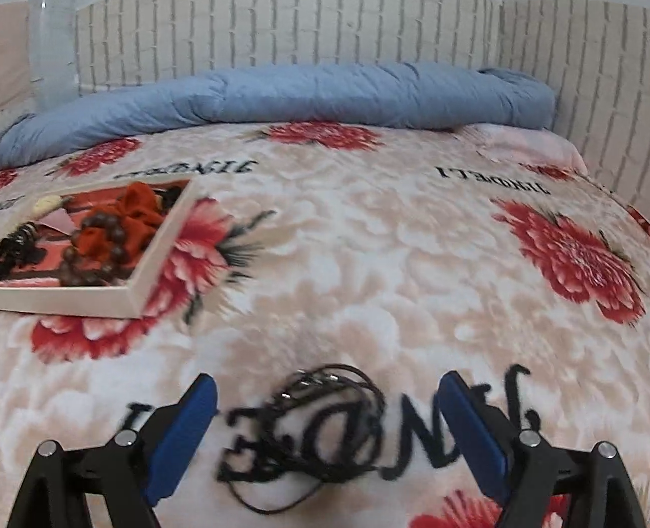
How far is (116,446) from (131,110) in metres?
0.916

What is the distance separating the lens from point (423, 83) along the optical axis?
712 mm

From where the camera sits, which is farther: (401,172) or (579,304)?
(401,172)

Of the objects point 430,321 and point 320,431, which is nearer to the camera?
point 320,431

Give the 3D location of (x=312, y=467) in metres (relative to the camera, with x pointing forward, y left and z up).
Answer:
(0.137, 0.007, -0.106)

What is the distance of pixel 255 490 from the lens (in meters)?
0.125

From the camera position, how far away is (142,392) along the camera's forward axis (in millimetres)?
165

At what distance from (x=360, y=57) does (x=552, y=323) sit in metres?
1.162

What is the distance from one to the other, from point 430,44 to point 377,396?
1316 mm

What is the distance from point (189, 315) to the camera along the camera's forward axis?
22.5cm

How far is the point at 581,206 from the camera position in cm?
49.0

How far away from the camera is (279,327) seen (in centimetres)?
21.9

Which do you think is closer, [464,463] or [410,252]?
[464,463]

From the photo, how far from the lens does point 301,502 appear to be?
12.1 centimetres

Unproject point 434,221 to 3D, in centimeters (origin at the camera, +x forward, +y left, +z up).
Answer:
(35.0, -12.9, 5.2)

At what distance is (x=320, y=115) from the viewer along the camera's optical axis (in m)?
0.736

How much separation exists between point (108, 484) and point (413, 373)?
18.0 centimetres
